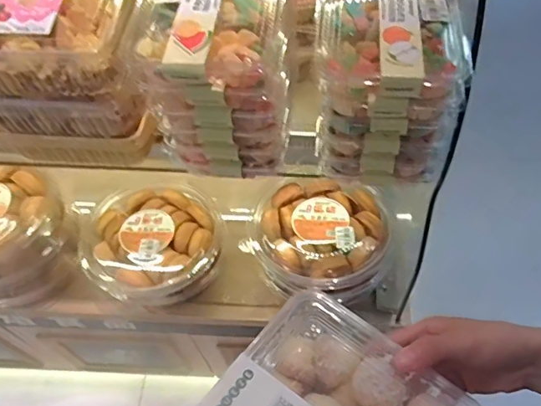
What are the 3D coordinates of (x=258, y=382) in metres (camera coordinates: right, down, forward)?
(-0.007, 0.117, 0.313)

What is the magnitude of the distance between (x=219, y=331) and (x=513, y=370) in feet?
2.502

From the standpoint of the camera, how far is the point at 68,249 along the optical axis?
0.985m

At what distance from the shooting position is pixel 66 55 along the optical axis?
52.9 centimetres

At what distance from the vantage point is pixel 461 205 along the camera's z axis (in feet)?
6.639

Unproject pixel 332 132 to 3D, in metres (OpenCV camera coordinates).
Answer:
(0.074, -0.082, 0.571)

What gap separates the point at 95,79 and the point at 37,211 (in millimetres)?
425

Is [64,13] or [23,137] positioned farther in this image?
[23,137]

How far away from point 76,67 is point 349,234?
0.459 m

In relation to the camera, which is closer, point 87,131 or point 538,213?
point 87,131

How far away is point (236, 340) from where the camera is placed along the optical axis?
42.30 inches

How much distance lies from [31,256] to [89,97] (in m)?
0.429

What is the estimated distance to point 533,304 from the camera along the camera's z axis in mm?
1944

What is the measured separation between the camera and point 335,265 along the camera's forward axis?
30.43 inches

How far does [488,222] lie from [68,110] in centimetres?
182.5

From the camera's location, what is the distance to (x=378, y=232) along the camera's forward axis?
810mm

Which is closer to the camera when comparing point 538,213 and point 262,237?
point 262,237

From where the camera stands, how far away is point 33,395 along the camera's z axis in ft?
4.970

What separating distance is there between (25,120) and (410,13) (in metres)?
0.459

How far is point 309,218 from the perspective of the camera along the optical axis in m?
0.823

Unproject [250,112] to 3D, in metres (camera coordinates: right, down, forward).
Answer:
(-0.020, -0.098, 0.545)

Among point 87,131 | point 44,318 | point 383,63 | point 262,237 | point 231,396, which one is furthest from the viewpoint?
point 44,318

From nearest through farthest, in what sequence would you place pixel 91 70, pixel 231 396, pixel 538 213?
1. pixel 231 396
2. pixel 91 70
3. pixel 538 213
